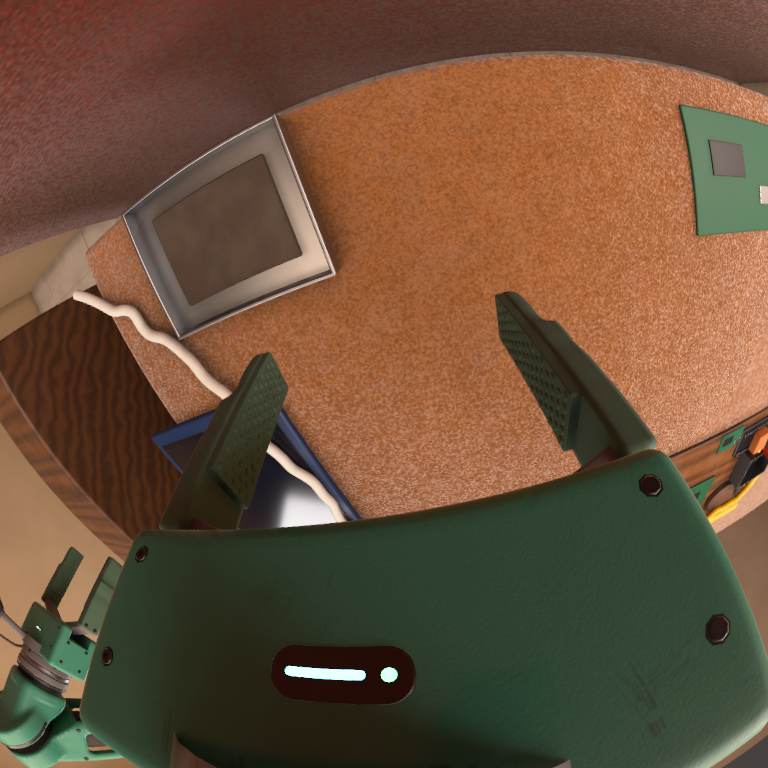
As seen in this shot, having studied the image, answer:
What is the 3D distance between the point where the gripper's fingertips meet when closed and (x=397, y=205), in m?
0.229

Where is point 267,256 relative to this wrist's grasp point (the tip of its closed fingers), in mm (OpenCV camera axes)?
(-123, -116, 176)

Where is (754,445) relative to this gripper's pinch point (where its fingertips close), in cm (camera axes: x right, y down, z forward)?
(86.6, 16.2, 27.8)

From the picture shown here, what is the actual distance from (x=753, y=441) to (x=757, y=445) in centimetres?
1.6

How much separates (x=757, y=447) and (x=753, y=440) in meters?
0.021

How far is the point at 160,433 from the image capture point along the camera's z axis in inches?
18.67

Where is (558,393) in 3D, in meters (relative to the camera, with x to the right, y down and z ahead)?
(0.047, 0.003, 0.082)

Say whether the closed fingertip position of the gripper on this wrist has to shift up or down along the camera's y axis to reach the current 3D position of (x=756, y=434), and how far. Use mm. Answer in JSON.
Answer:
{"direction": "down", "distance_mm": 134}

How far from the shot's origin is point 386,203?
1.000 feet

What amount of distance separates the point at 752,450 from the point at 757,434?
4.7 cm

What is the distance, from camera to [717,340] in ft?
1.150

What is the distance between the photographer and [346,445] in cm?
47.6

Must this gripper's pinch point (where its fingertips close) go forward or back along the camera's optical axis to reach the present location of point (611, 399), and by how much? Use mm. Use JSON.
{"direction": "back", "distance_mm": 77}

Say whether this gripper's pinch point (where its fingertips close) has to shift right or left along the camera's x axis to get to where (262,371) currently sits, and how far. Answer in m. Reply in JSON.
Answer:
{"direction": "left", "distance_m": 0.051}

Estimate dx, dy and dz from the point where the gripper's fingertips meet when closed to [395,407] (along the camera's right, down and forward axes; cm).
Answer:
(1.5, 4.9, 29.2)

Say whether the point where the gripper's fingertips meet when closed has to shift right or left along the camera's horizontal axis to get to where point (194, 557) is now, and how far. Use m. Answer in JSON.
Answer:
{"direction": "left", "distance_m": 0.035}

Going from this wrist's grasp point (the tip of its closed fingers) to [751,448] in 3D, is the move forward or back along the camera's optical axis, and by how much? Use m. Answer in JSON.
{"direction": "forward", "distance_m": 0.289}

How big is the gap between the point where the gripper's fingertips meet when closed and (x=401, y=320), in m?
0.235

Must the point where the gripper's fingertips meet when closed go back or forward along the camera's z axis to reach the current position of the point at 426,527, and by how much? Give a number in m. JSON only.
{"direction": "back", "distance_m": 0.100}

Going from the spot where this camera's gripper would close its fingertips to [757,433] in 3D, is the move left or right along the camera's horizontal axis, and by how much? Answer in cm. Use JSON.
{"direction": "right", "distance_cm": 85.8}
